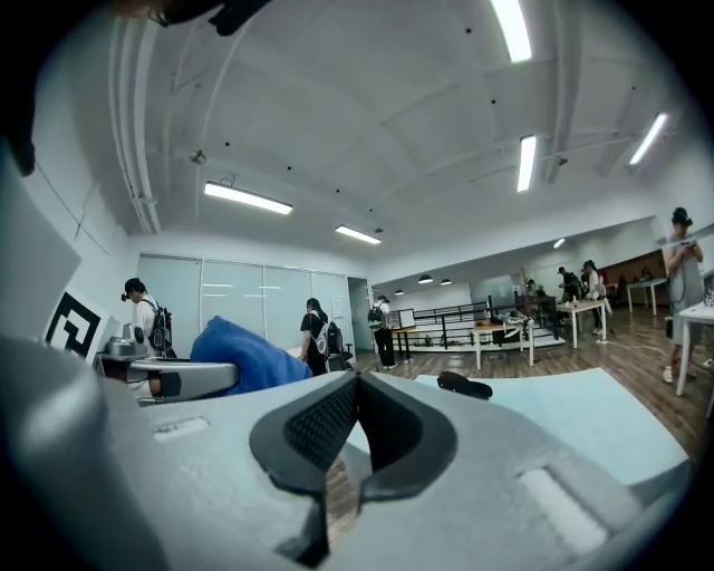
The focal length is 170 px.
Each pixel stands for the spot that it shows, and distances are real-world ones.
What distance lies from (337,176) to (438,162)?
1.919 m

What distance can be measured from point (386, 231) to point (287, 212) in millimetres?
3302

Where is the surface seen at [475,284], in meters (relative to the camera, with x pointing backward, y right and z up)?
(-7.928, 6.177, 0.120)

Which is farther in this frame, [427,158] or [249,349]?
[427,158]

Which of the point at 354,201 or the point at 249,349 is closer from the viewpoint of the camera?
the point at 249,349

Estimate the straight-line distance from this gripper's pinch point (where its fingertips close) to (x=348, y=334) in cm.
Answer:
424.1

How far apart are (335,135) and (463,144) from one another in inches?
83.66

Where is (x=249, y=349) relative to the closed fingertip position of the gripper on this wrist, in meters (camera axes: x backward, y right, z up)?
(-0.047, -0.110, -0.013)

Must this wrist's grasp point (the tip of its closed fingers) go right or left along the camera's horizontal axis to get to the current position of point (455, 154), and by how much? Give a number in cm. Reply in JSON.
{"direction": "right", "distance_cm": 171.5}

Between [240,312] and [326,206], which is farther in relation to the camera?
[326,206]

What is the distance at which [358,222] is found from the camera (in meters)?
4.149

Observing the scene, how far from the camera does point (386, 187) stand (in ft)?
10.530

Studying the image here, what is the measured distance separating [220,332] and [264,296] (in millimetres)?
3220

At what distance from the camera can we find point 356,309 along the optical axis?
5.225 m

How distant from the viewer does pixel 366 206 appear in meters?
3.779

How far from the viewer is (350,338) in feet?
13.774

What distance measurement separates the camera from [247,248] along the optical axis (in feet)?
9.233

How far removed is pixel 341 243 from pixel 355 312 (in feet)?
7.063

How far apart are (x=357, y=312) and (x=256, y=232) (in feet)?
11.672

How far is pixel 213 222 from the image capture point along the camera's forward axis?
7.782 ft

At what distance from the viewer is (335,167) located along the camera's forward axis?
8.478 feet

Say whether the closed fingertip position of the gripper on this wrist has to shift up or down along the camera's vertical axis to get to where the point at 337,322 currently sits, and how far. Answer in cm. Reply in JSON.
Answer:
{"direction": "down", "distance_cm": 81.8}

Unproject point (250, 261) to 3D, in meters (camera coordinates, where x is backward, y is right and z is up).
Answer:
(-2.825, -2.065, 0.485)

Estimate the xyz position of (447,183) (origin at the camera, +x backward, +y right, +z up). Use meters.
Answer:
(-3.041, 1.895, 2.239)

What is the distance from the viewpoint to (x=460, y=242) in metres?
3.703

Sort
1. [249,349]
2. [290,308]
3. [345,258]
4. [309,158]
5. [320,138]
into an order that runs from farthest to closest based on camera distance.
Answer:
1. [345,258]
2. [290,308]
3. [309,158]
4. [320,138]
5. [249,349]

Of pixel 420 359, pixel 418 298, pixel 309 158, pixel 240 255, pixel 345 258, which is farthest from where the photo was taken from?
pixel 418 298
